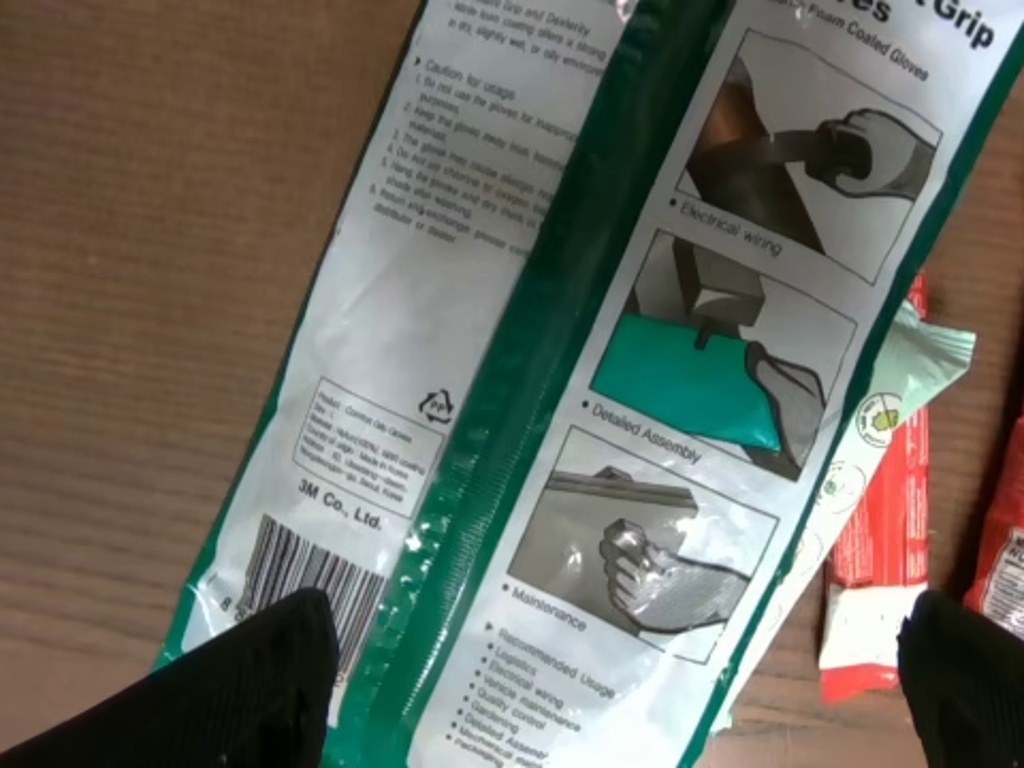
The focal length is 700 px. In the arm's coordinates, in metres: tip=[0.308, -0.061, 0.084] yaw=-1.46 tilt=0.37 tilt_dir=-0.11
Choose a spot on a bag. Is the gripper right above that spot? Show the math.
Bag: pixel (538, 525)
Going straight down, the gripper lands at: (586, 517)
Error right in the picture ≈ -0.010 m
Error up in the picture ≈ -0.003 m
Picture right, in the arm's axes = (cos(yaw), sin(yaw)) = (cos(-1.46), sin(-1.46)) = (0.111, -0.994)
Picture up, in the arm's axes = (-sin(yaw), cos(yaw)) = (0.994, 0.111)
Move = error right × picture right + error up × picture up = -0.010 × (0.111, -0.994) + (-0.003) × (0.994, 0.111) = (-0.004, 0.010) m
Goal = tip + move = (0.308, -0.061) + (-0.004, 0.010) = (0.304, -0.051) m
Distance to move = √((-0.004)² + 0.010²) = 0.011 m
Lined up (within 0.02 m)? 0.011 < 0.02, so yes
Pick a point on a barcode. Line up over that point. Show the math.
Barcode: pixel (293, 566)
Going straight down, the gripper lands at: (586, 517)
Error right in the picture ≈ -0.069 m
Error up in the picture ≈ -0.015 m
Picture right, in the arm's axes = (cos(yaw), sin(yaw)) = (cos(-1.46), sin(-1.46)) = (0.111, -0.994)
Picture up, in the arm's axes = (-sin(yaw), cos(yaw)) = (0.994, 0.111)
Move = error right × picture right + error up × picture up = -0.069 × (0.111, -0.994) + (-0.015) × (0.994, 0.111) = (-0.023, 0.067) m
Goal = tip + move = (0.308, -0.061) + (-0.023, 0.067) = (0.285, 0.006) m
Distance to move = √((-0.023)² + 0.067²) = 0.071 m
Lined up before moving (within 0.02 m)? 0.071 ≥ 0.02, so no
